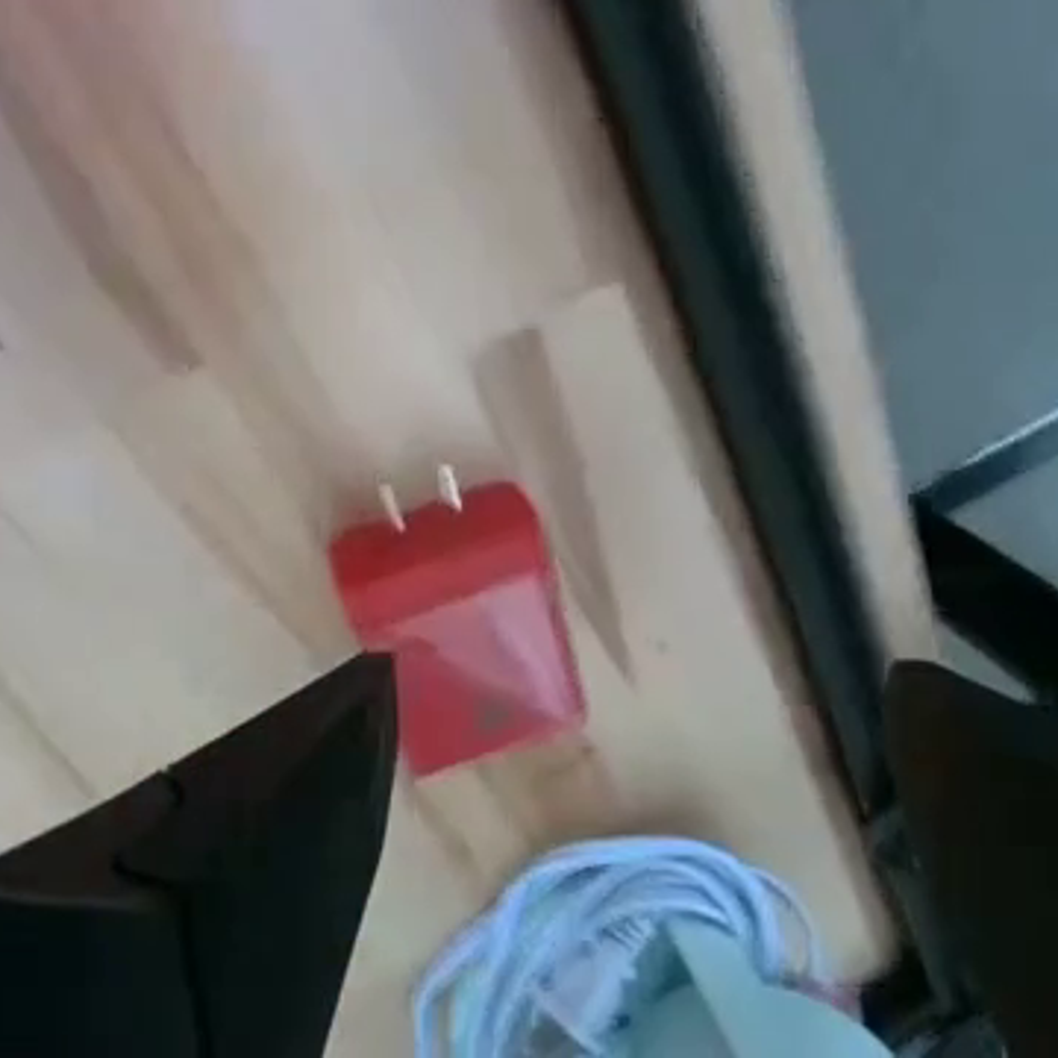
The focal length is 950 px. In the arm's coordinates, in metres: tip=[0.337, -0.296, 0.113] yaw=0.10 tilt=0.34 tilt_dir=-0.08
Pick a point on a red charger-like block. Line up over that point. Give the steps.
Red charger-like block: at (448, 577)
Going straight down, the gripper lands at: (426, 410)
Error right in the image: about -0.002 m
Error up in the image: about -0.029 m
Image right, in the arm's axes = (cos(yaw), sin(yaw)) = (cos(0.10), sin(0.10)) = (0.995, 0.100)
Image up, in the arm's axes = (-sin(yaw), cos(yaw)) = (-0.100, 0.995)
Move = error right * image right + error up * image up = -0.002 * (0.995, 0.100) + (-0.029) * (-0.100, 0.995) = (0.001, -0.029) m
New position = tip + move = (0.337, -0.296) + (0.001, -0.029) = (0.338, -0.325) m
Distance to move = sqrt(0.001^2 + (-0.029)^2) = 0.029 m
Lined up before the move (within 0.02 m)? 0.029 >= 0.02, so no
